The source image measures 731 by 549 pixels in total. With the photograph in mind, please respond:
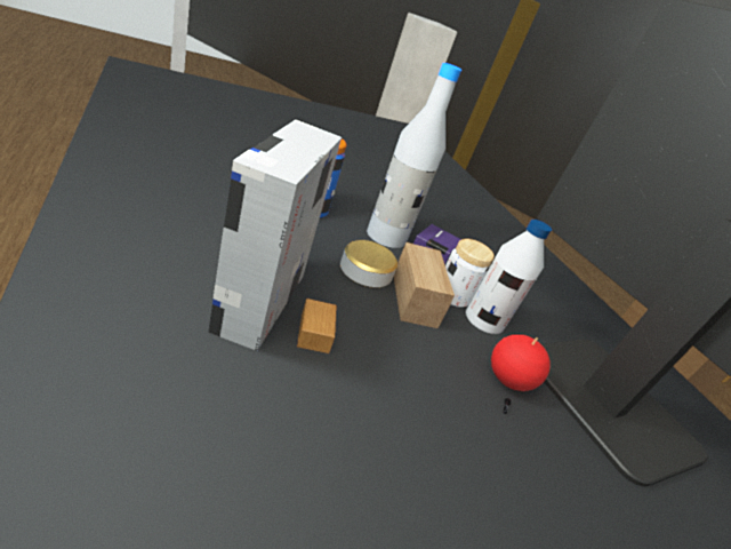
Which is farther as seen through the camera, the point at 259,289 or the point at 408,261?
the point at 408,261

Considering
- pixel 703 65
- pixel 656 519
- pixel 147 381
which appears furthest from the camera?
pixel 703 65

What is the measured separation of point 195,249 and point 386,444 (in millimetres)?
369

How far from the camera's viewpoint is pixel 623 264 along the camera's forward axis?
600 millimetres

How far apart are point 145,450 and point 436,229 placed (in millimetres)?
612

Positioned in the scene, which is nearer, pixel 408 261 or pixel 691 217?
pixel 691 217

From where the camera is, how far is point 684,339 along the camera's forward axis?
1.675 ft

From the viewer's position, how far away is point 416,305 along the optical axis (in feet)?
2.025

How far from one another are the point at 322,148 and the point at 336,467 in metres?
0.324

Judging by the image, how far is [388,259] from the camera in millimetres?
690

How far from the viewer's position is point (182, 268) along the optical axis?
581mm

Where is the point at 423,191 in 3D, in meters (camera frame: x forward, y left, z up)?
(0.745, -0.096, 0.138)

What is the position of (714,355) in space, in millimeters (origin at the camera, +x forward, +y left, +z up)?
(508, -396, -91)

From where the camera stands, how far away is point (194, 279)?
0.571 metres

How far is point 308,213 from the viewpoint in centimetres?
50.4

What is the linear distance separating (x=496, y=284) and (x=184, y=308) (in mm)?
415

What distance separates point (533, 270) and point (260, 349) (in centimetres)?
37.5

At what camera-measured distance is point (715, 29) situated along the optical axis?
507mm

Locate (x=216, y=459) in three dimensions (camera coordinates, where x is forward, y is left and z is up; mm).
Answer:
(391, 130, -161)

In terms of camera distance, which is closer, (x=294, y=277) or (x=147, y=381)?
(x=147, y=381)

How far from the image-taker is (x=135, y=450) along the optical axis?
37.7 cm

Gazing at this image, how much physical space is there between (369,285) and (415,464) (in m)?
0.283

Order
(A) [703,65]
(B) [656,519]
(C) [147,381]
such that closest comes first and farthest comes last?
(C) [147,381] < (B) [656,519] < (A) [703,65]
